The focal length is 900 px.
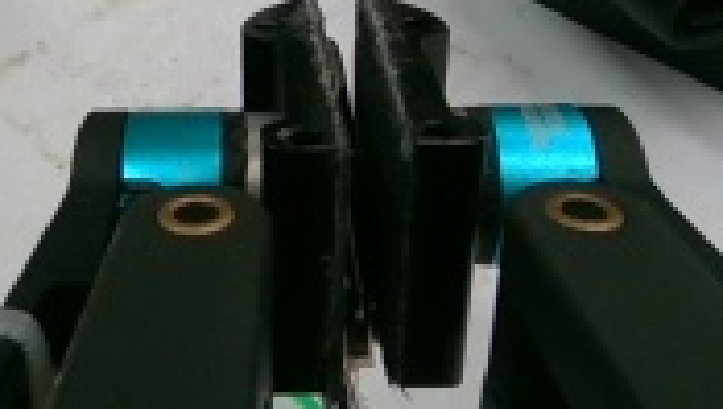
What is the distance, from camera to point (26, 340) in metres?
0.062

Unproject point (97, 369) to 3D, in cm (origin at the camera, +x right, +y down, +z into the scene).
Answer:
(-1.6, 1.0, 5.5)

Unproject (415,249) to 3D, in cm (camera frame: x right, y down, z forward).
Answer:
(0.5, 0.4, 8.5)

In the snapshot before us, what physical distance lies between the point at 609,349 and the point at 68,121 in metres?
0.262

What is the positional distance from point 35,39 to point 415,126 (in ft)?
0.908

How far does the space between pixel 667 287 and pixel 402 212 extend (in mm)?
26

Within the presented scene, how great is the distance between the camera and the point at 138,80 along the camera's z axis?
0.303 metres

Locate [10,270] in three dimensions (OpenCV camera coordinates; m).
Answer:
(-0.102, 0.019, 0.254)

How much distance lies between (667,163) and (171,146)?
0.655ft

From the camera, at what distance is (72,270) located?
0.074 m

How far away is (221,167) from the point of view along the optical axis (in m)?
0.085

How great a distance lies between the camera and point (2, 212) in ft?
0.883

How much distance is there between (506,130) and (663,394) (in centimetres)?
3.8

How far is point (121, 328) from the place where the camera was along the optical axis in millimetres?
58

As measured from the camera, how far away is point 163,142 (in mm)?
85

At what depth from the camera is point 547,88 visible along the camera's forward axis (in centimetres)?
28.0

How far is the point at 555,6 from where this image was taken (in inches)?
11.80
